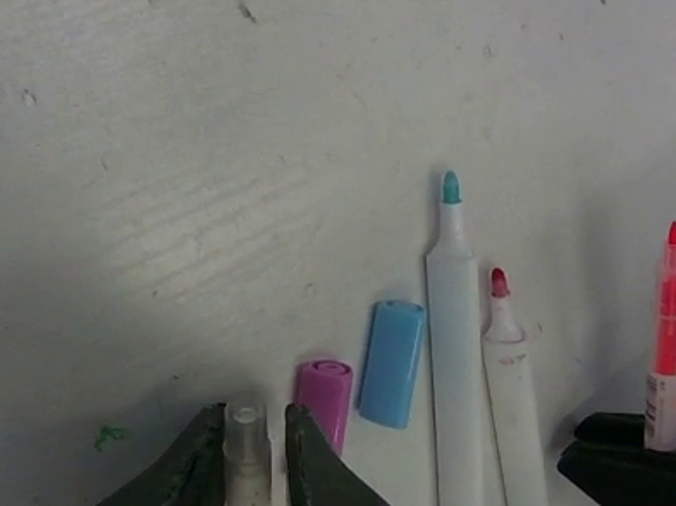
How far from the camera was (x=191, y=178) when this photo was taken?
13.1 cm

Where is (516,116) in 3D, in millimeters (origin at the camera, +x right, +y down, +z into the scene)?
(46, -35, 178)

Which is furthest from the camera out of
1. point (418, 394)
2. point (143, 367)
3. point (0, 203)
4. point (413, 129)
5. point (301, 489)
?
point (418, 394)

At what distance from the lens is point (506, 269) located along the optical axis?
0.190m

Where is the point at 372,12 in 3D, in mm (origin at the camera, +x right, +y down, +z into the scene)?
(7, -51, 146)

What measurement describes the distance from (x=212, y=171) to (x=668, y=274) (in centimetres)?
11.3

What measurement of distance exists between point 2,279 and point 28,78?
0.035 meters

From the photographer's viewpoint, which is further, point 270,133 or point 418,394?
point 418,394

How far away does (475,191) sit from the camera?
17.6cm

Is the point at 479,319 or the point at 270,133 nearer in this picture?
the point at 270,133

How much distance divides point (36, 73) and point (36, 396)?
2.33 inches

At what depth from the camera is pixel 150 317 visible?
0.436 ft

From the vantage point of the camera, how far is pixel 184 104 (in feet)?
0.418

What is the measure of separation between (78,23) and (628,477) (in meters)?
0.189

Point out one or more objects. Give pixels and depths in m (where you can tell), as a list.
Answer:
- purple cap [324,400]: 0.157 m
- small clear cap [248,481]
- counter [86,136]: 0.118 m
- blue cap [393,365]: 0.165 m

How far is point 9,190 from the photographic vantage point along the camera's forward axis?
11.3 centimetres

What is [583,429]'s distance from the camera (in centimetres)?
22.5

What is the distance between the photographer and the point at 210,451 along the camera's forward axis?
0.109 meters
